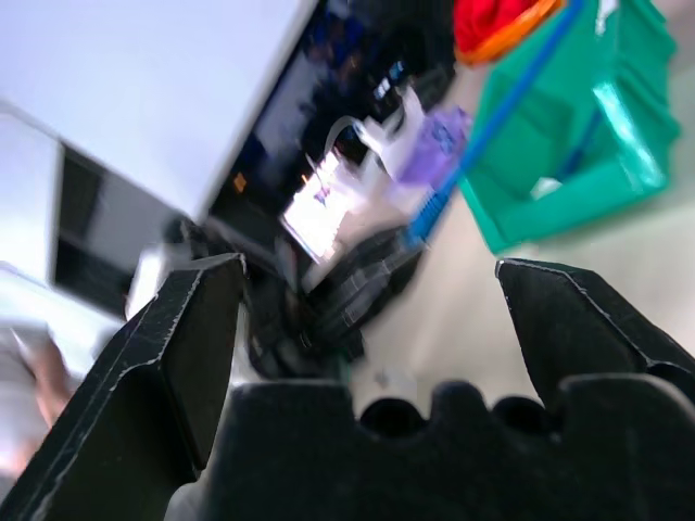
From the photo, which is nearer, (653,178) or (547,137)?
(653,178)

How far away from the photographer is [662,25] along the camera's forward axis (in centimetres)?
28.7

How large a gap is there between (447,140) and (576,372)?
1.488ft

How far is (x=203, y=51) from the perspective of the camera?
0.993 m

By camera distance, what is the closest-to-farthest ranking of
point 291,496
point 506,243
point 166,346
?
point 291,496 → point 166,346 → point 506,243

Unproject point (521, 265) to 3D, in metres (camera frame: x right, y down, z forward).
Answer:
(0.040, 0.001, 0.094)

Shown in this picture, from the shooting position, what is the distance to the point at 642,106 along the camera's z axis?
23.3 centimetres

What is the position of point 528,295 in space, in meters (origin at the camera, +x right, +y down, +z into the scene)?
(0.040, 0.008, 0.091)

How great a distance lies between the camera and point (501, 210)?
0.308 m

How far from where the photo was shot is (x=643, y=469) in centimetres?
4.4

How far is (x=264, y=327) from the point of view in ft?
0.611

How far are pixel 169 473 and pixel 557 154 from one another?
14.60 inches

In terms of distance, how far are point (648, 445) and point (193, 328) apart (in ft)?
0.205

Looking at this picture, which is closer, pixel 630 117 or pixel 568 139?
pixel 630 117

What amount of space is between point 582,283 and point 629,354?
0.050 feet

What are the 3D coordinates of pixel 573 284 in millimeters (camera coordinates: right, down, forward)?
(41, 4, 74)

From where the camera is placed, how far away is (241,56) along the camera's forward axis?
976mm

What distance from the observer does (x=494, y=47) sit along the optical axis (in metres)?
0.392

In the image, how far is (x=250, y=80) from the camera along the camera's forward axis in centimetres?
101.3

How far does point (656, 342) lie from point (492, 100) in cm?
33.4

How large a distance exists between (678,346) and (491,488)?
41 mm

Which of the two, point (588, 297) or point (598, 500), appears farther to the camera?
point (588, 297)

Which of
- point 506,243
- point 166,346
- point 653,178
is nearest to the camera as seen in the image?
point 166,346
